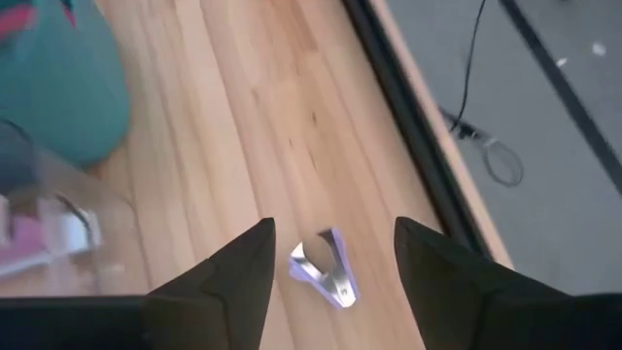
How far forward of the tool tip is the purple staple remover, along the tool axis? Around 9.3 centimeters to go.
